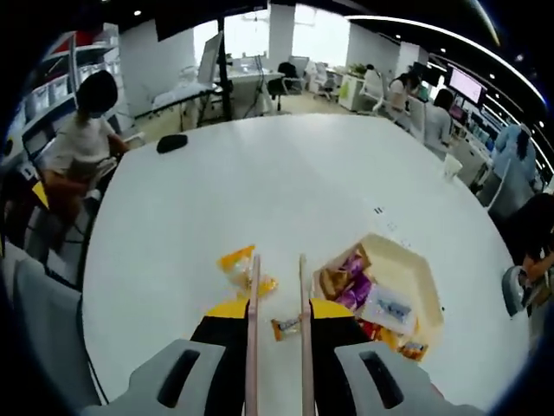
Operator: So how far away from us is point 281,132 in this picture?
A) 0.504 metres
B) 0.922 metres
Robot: A
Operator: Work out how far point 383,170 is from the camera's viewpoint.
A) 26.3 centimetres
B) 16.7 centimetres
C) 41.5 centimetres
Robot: C
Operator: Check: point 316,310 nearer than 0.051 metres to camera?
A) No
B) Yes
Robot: A
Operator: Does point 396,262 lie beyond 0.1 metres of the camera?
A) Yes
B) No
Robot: A
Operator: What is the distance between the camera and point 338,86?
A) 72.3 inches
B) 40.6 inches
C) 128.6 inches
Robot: C
